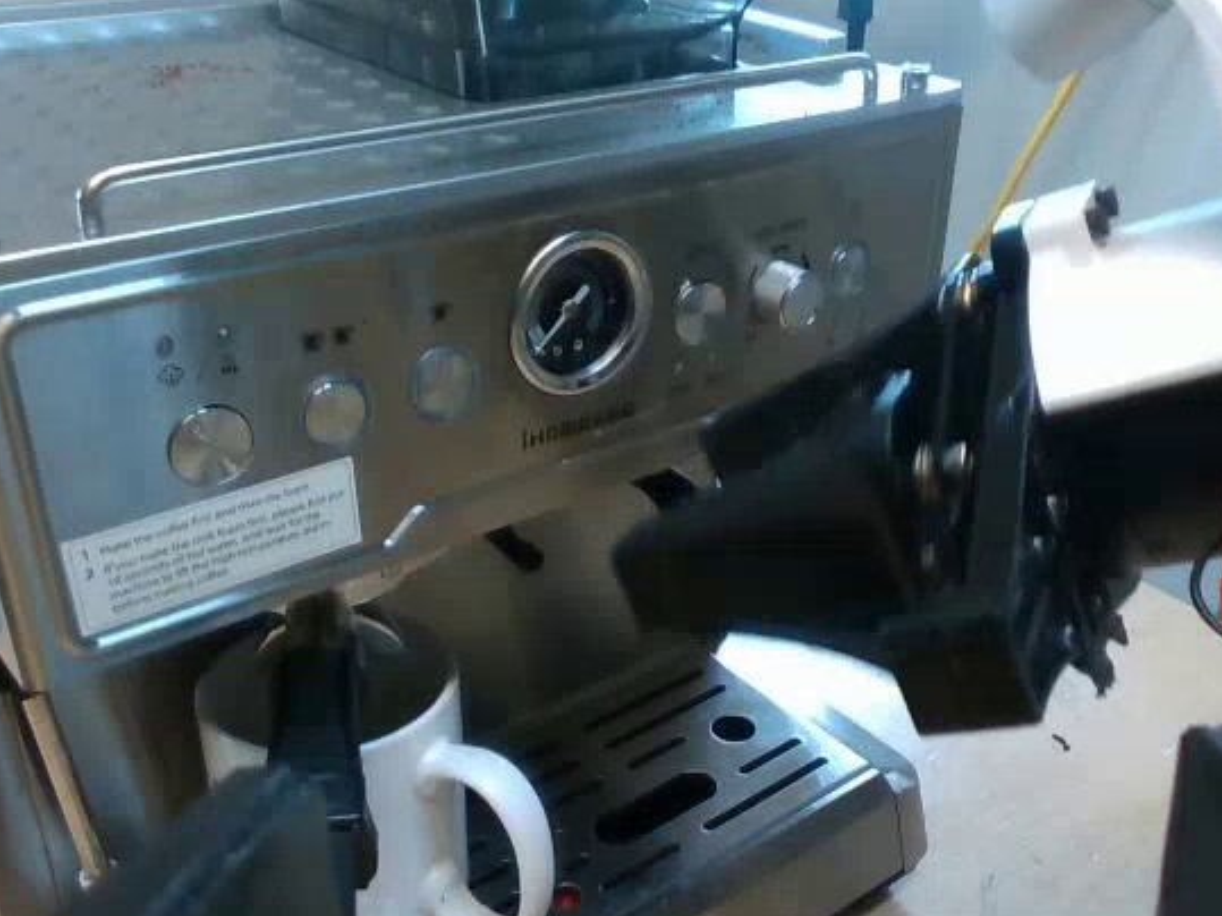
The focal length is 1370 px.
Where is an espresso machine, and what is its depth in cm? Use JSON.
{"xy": [379, 273], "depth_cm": 31.9}
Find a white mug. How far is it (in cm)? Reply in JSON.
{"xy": [420, 765], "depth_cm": 42.5}
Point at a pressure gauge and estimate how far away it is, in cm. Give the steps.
Location: (581, 318)
Edge pixels: (581, 232), (581, 391)
Apparent size = 391 - 232 = 159 px
Actual size ≈ 4.4 cm
Distance from the camera = focal length × actual size / apparent size = 1370 × 4.4 / 159 = 37.9 cm
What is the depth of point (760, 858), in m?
0.513
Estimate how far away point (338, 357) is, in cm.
32.1
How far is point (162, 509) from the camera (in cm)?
30.7
